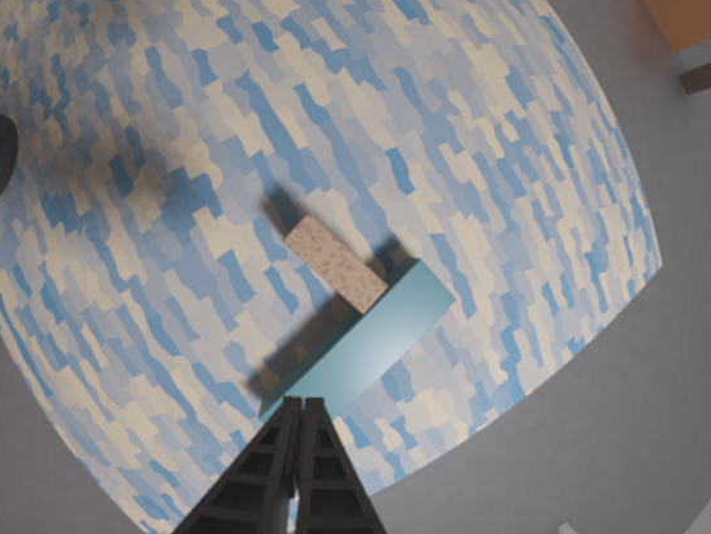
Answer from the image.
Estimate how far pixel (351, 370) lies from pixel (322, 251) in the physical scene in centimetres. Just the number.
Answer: 8.1
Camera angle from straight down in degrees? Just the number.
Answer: 10
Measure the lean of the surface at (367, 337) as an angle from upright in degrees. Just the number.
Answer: 90
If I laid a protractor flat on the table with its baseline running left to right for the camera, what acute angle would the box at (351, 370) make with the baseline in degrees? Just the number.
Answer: 44
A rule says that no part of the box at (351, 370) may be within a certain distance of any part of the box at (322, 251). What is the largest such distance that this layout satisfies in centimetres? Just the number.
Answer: 0.5
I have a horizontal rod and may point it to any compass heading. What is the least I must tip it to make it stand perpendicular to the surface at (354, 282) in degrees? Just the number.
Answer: 90
